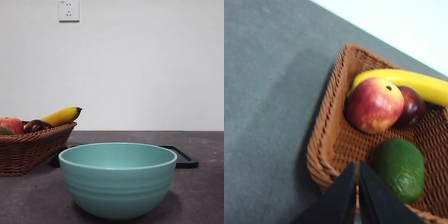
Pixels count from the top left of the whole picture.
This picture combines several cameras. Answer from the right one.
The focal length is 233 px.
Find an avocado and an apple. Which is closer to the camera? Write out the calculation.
Avocado: pixel (399, 169), depth ≈ 23.3 cm
Apple: pixel (374, 105), depth ≈ 28.1 cm
Depths: 23.3 < 28.1
Closer: avocado
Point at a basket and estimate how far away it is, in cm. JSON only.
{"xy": [324, 143], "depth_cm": 19.2}
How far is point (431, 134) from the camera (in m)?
0.361
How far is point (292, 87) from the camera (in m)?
0.330
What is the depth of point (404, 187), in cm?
22.5
